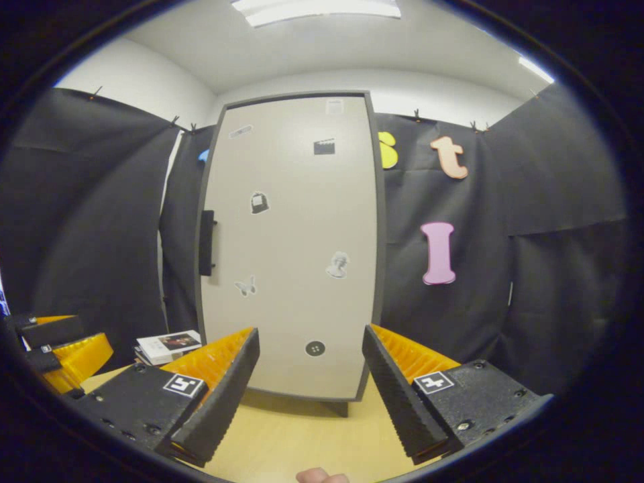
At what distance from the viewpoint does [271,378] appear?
374 millimetres

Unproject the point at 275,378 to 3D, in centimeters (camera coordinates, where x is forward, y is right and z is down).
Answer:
(37.3, -9.5, 33.7)

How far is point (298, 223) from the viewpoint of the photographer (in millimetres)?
381

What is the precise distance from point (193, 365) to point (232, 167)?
17.10 inches

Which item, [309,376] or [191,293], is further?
[191,293]

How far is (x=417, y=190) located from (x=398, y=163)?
0.588 ft

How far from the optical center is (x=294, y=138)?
0.40m

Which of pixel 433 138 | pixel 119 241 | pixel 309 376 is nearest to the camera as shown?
pixel 309 376

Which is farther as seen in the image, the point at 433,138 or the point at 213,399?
the point at 433,138

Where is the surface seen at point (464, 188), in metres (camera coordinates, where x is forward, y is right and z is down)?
(0.821, 0.669, -0.279)

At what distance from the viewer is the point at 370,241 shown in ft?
1.20

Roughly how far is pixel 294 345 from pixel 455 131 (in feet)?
4.27

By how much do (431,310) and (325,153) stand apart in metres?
0.82

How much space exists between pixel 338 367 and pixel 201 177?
1.13 metres

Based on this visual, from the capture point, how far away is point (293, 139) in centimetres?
39.7

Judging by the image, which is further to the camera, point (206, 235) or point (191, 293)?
point (191, 293)

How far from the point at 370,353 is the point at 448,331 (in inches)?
36.30

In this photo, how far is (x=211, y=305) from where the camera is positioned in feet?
1.28

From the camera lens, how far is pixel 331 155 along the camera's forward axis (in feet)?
1.26

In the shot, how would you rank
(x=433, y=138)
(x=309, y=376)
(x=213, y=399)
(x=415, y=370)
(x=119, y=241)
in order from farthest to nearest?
1. (x=433, y=138)
2. (x=119, y=241)
3. (x=309, y=376)
4. (x=415, y=370)
5. (x=213, y=399)

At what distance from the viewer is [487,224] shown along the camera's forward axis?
0.77m

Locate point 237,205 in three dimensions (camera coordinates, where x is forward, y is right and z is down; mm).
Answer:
(397, -165, -82)

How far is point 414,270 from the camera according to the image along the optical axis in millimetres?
842
